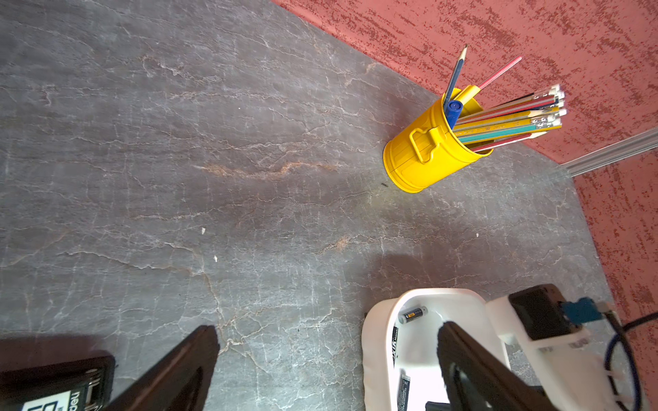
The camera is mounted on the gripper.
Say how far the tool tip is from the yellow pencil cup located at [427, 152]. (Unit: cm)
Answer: 25.9cm, roughly.
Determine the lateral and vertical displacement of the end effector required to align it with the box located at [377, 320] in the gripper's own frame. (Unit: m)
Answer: The gripper should go 0.051m right and 0.114m down.
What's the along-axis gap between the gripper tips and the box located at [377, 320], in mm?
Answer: That'd be 95mm.
